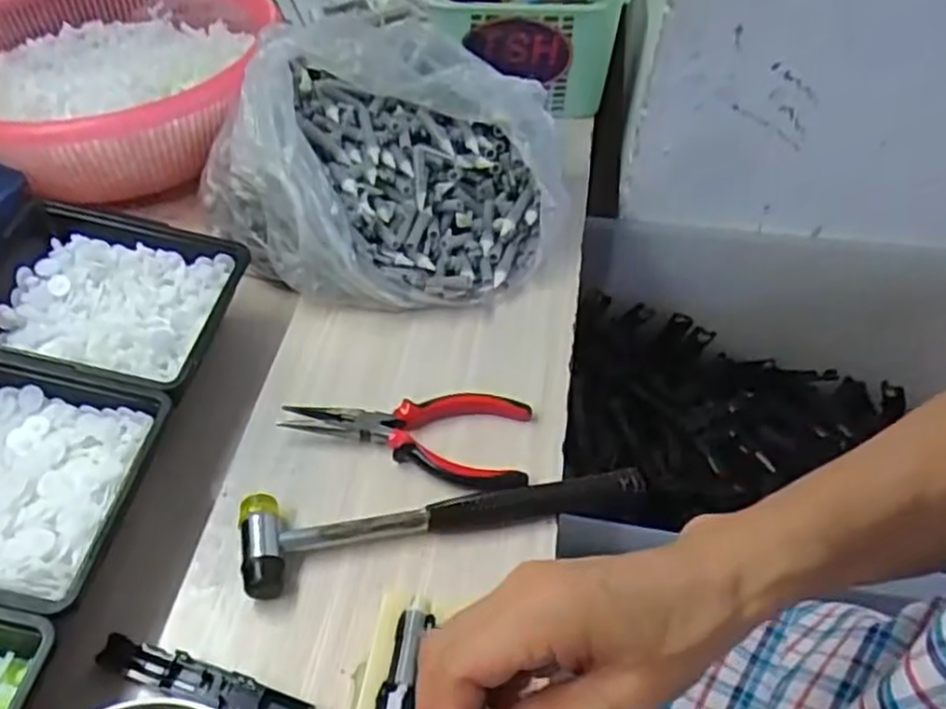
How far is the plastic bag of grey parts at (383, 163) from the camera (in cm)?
56.9
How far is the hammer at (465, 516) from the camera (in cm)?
43.2
